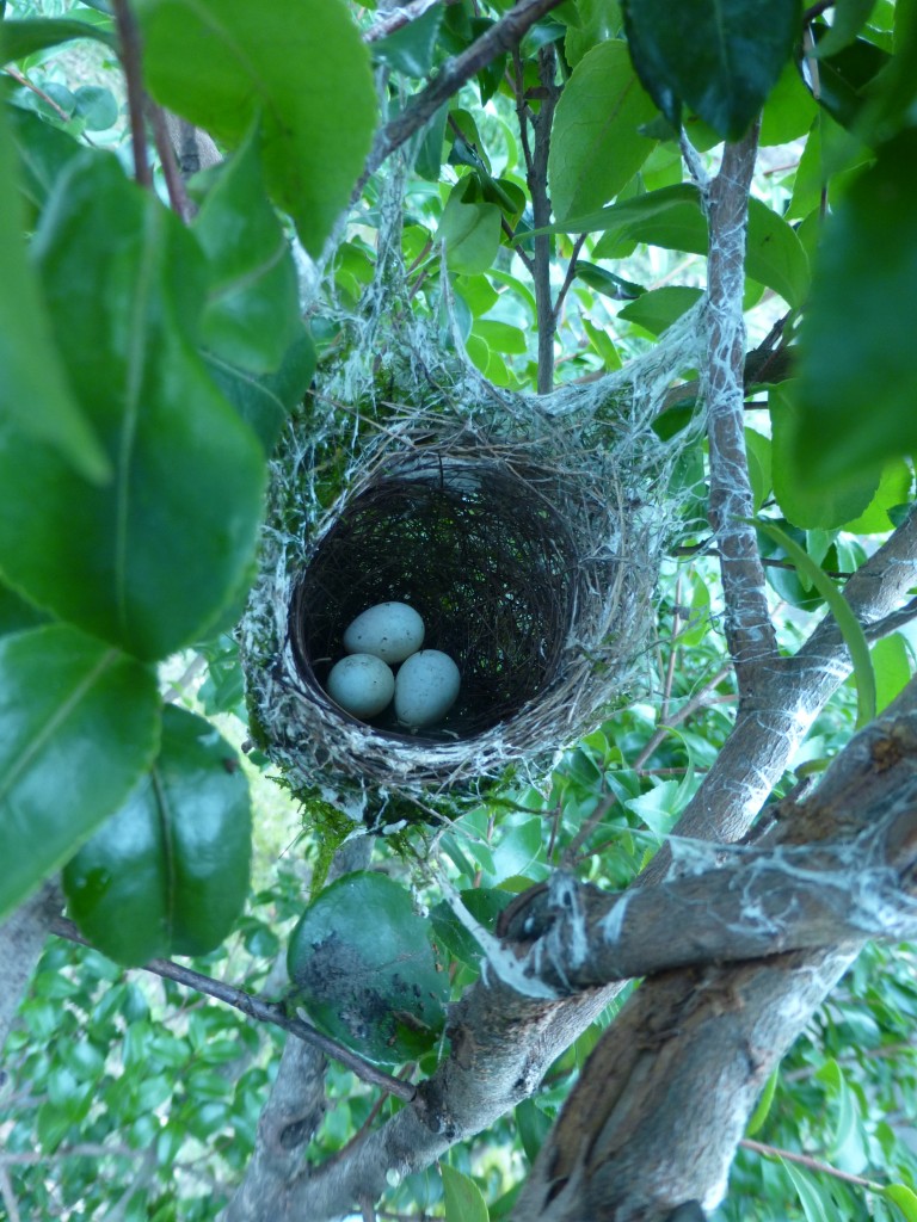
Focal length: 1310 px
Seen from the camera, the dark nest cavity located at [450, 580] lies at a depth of 33.7 centimetres.
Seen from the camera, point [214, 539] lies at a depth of 12.6 centimetres.
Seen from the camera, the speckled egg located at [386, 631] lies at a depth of 32.1 centimetres.
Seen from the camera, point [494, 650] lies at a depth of 32.9 centimetres.
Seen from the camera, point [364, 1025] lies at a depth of 20.9 centimetres.
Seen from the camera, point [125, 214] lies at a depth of 12.4 centimetres.
